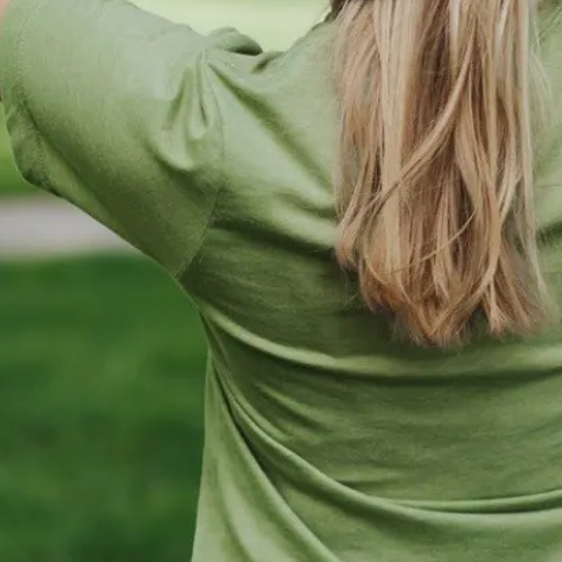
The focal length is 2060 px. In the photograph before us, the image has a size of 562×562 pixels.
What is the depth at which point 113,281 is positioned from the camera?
811cm

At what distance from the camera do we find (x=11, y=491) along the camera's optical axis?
5.44 metres

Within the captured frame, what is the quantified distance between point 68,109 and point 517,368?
1.31ft

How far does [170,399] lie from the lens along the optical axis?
20.9 feet

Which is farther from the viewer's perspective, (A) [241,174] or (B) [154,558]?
(B) [154,558]

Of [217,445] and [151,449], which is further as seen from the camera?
[151,449]

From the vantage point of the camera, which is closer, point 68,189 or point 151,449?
point 68,189

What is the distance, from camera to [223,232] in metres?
1.56

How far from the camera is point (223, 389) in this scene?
1721 mm

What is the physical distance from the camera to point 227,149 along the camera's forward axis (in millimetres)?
1517

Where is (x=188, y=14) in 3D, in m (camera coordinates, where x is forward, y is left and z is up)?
(18.03, 0.81, 2.33)

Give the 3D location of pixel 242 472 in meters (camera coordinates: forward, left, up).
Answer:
(1.67, 0.03, -0.15)

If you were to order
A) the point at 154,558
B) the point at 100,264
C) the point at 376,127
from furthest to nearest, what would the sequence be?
the point at 100,264
the point at 154,558
the point at 376,127

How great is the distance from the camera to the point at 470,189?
59.4 inches

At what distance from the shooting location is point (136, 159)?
154 cm

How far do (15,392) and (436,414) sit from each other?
16.1 feet

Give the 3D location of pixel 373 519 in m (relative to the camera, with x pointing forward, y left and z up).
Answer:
(1.62, -0.07, -0.19)

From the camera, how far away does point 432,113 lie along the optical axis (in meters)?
1.52

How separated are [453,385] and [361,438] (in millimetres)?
84

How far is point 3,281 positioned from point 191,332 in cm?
109

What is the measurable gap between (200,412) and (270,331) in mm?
4582

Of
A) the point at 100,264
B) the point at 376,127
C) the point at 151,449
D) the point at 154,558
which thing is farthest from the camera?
the point at 100,264

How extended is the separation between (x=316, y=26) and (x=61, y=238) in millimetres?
7419
